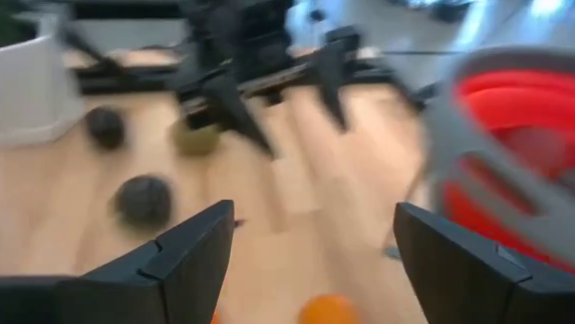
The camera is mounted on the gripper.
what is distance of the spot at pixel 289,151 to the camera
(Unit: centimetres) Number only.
49.0

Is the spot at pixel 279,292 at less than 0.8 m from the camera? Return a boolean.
True

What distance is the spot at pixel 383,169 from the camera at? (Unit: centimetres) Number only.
48.1

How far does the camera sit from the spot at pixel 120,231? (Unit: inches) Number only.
14.2

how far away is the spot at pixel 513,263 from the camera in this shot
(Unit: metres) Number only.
0.065

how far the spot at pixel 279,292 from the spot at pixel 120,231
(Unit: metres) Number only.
0.188

